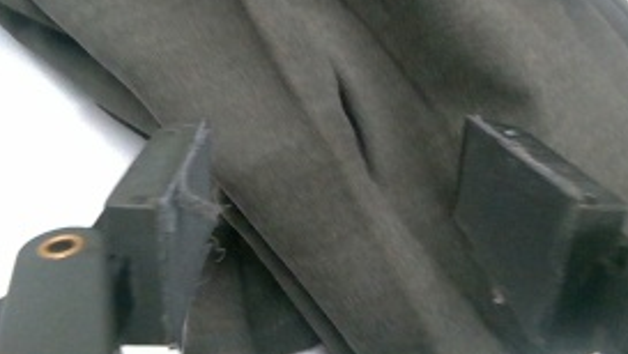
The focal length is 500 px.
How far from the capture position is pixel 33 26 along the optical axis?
169mm

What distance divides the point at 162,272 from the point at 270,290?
0.308ft

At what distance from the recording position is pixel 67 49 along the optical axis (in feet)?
0.553

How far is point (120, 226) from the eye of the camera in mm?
72

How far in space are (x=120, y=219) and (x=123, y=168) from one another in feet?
0.332

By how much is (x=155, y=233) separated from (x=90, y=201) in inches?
3.90

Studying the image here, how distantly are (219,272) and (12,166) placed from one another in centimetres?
7.4

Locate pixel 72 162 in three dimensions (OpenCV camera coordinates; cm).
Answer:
(-8.0, -0.5, 16.0)

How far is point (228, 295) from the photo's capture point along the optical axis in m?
0.157

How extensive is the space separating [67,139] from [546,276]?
0.486ft

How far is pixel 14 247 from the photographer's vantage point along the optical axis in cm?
14.4

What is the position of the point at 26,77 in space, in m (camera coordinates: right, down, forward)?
(-0.100, -0.035, 0.165)

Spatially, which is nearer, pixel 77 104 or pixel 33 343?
pixel 33 343

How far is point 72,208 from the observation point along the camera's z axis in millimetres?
154

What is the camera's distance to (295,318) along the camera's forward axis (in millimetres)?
160

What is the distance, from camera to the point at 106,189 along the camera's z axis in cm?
16.1

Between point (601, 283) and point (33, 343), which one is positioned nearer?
point (33, 343)

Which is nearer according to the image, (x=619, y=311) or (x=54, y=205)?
(x=619, y=311)

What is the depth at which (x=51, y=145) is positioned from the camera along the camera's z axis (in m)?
0.160

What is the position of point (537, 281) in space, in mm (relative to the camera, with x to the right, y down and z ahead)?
(34, 16, 79)

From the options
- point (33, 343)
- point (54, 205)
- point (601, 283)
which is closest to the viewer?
point (33, 343)

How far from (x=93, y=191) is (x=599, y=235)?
0.141 meters

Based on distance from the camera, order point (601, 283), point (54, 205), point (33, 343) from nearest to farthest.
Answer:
point (33, 343), point (601, 283), point (54, 205)
